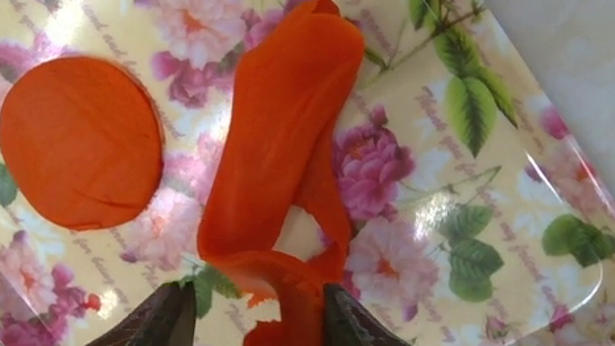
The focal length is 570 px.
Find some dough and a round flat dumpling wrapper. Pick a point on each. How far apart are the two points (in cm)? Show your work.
Dough: at (283, 148), depth ≈ 17.8 cm
Round flat dumpling wrapper: at (81, 141), depth ≈ 20.6 cm
Offset in the image plane ≈ 7.2 cm
Depth offset = 20.6 − 17.8 = 2.8 cm
Straight-line distance = √(offset in the image plane² + depth offset²) = √(7.2² + 2.8²) = 7.7 cm
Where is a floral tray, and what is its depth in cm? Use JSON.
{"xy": [527, 227], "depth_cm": 18.9}
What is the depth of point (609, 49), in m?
0.172
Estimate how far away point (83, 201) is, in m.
0.212
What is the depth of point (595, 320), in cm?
18.6
